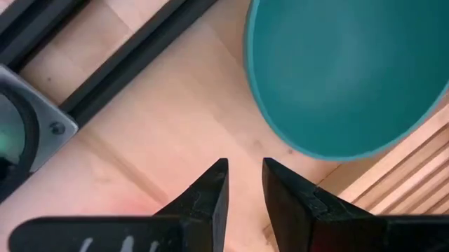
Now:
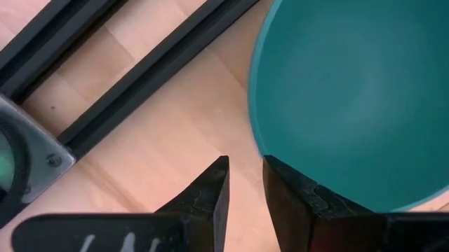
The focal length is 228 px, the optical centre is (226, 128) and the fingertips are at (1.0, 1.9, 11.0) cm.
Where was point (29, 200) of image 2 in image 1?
[35, 168]
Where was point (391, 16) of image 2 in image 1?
out of view
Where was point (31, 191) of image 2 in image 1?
[36, 159]
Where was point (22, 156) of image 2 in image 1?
[32, 124]
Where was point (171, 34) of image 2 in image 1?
[166, 5]
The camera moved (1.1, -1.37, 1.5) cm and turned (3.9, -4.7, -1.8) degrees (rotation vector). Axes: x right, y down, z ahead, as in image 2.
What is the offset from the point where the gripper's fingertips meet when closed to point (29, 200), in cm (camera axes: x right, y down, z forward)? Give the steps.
In image 1: (35, 168)
Lens distortion: small
Corrected for the turn = (35, 168) rotated by (-3.9, 4.7, 1.8) degrees = (61, 176)
Parallax in x = 61 - 29 = 32 px
Pixels from centre = 61 - 226 = -165 px
Depth = (focal length * move right - pixels from centre * move ahead) / parallax = (228 * 1.1 - (-165) * 1.5) / 32 = (250.8 - (-247.5)) / 32 = 498.3 / 32 = 15.6 cm
Right of the camera ~ -13.7 cm
Down from the camera ~ 5.0 cm
From the fingertips = (right, down, depth) - fingertips = (-13.7, 5.0, 15.6) - (1.0, 1.9, 11.0) = (-14.7, 3.1, 4.6) cm
Between the fingers? no
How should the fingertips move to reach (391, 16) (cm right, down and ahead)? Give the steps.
In image 1: out of view, so can't triangulate
Estimated depth ~ 15.2 cm
Right of the camera ~ 11.1 cm
Down from the camera ~ -7.6 cm
From the fingertips = (right, down, depth) - fingertips = (11.1, -7.6, 15.2) - (1.0, 1.9, 11.0) = (10.1, -9.5, 4.2) cm
Between the fingers? no
